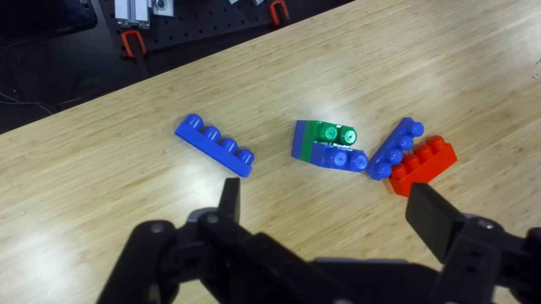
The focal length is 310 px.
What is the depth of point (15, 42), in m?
0.47
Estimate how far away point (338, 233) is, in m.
0.57
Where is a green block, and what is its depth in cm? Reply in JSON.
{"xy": [327, 133], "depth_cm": 44.0}
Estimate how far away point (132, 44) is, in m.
0.49
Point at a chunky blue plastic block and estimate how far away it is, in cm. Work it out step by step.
Location: (331, 156)
Opposite edges: (311, 153), (367, 162)
Apparent size = √((367 − 311)² + (162 − 153)²) = 57 px
Real size ≈ 7.9 cm
Depth = focal length × real size / apparent size = 310 × 7.9 / 57 = 43.0 cm
